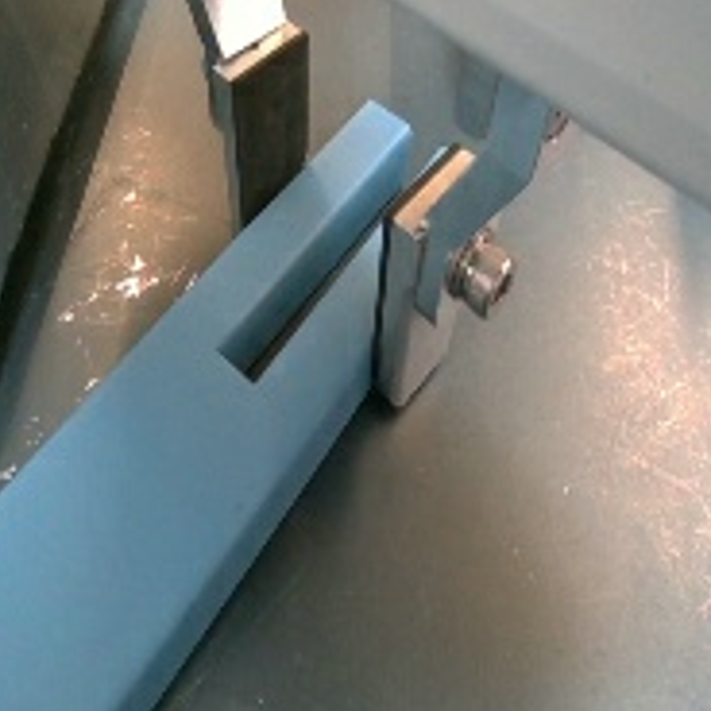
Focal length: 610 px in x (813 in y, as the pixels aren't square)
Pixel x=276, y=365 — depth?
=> around 13.5 centimetres
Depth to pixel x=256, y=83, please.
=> around 14.3 centimetres
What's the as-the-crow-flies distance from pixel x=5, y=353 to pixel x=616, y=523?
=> around 14.2 centimetres
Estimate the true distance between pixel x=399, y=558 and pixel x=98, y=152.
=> around 12.4 centimetres
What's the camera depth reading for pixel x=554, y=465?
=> around 13.8 centimetres
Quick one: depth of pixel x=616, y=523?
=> around 13.3 centimetres
